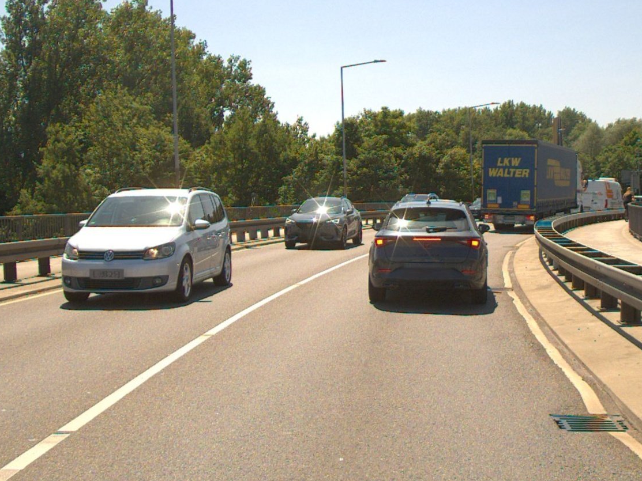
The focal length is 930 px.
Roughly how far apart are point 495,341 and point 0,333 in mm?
5546

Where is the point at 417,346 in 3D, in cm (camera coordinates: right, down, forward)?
(99, 104, 955)

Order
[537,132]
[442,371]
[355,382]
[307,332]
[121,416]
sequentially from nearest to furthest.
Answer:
[121,416] < [355,382] < [442,371] < [307,332] < [537,132]

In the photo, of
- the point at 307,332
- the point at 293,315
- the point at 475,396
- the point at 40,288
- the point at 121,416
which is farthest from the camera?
the point at 40,288

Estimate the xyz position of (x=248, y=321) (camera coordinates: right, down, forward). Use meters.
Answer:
(-0.87, 0.94, 11.42)

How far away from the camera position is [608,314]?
10876 millimetres

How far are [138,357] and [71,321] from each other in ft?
10.3

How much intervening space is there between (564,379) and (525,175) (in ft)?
114

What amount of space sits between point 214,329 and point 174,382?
2966mm

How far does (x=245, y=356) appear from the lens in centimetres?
897

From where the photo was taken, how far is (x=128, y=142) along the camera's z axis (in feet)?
257

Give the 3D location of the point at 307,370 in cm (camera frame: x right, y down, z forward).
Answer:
(-12, 111, 847)

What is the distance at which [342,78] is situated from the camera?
52957 millimetres

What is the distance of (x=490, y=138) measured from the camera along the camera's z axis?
41695mm

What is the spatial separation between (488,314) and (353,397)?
5.33 meters

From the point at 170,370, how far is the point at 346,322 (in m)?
3.52

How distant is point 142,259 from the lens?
1352 cm

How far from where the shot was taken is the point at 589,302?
12.1 metres

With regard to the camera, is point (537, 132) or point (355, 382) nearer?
point (355, 382)

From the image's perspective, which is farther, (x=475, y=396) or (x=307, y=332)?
(x=307, y=332)

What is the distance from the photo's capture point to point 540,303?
42.1 ft

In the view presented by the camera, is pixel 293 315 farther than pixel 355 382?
Yes

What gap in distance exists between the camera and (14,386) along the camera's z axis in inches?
306
